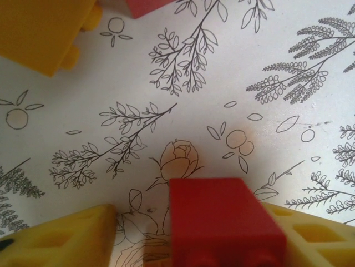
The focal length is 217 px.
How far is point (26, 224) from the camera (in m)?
0.092
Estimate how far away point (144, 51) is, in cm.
8.1
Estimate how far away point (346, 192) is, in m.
0.101
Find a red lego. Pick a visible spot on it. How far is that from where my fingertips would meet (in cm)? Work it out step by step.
Where the fingertips would meet: pixel (183, 212), depth ≈ 9.4 cm
Red lego: pixel (222, 220), depth ≈ 6.8 cm
Ahead = object depth - fingertip depth = 6.8 - 9.4 = -2.6 cm
Right of the fingertips ≈ 1.2 cm
Down from the fingertips ≈ -0.7 cm
Total distance = √(ahead² + right² + down²) = √((-2.6)² + 1.2² + (-0.7)²) = 2.9 cm
